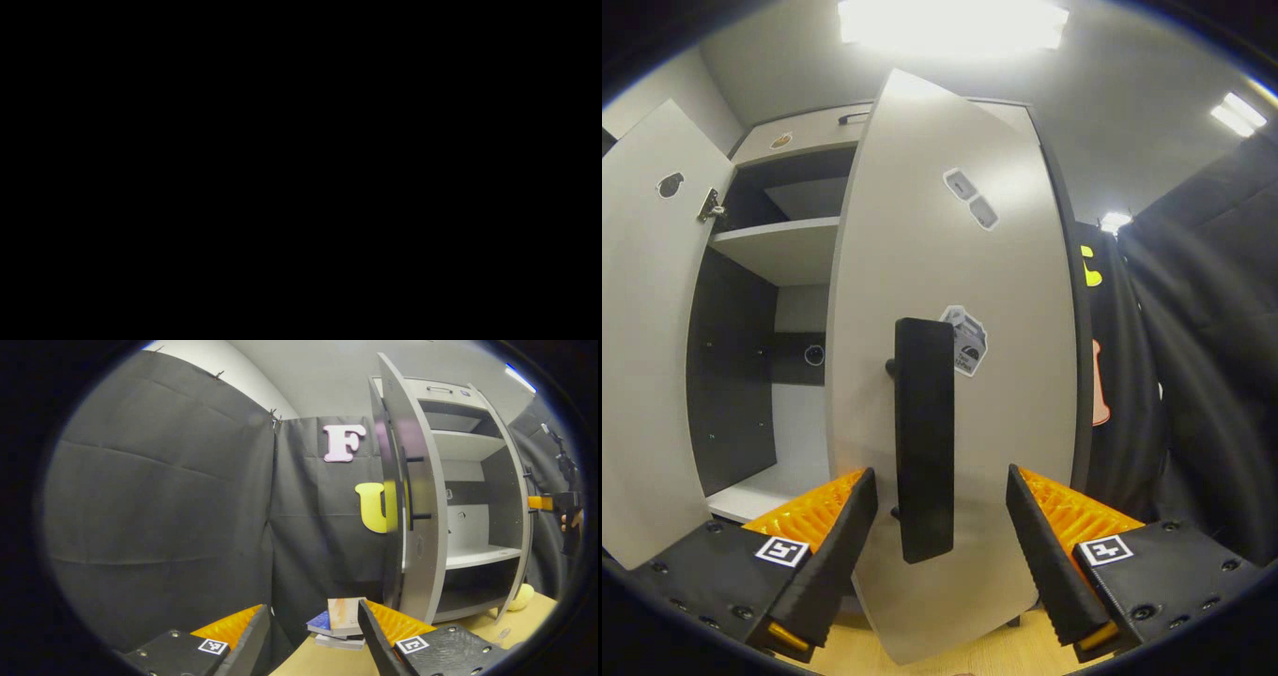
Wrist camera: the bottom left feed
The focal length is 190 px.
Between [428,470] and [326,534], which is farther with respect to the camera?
[326,534]

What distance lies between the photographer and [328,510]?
1037mm

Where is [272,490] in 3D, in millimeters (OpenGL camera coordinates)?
(-169, 125, -1135)

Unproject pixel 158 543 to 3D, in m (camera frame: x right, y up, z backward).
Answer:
(-0.515, -0.140, -0.503)

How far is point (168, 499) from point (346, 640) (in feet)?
2.945

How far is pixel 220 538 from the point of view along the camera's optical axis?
29.97 inches

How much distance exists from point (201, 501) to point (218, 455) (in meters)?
0.283

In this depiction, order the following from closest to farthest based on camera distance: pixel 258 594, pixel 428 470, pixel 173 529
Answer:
1. pixel 428 470
2. pixel 173 529
3. pixel 258 594

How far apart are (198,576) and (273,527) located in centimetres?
56.3

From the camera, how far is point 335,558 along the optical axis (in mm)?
980

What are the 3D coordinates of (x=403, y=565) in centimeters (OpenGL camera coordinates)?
(29.3, -18.4, -43.0)

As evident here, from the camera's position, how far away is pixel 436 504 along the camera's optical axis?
0.206 meters

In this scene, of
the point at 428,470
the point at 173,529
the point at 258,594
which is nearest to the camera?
the point at 428,470

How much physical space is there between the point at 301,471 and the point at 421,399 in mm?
844

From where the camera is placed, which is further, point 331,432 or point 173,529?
point 331,432

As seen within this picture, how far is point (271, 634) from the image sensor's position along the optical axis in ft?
3.125

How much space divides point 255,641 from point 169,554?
64.1 centimetres

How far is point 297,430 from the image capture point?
48.42 inches

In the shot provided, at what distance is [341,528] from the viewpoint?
0.999 metres

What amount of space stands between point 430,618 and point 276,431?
4.707 feet

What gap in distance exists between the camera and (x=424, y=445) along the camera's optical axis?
222mm

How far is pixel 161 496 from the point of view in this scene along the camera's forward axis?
53.9 cm

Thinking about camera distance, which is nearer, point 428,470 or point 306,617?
point 428,470
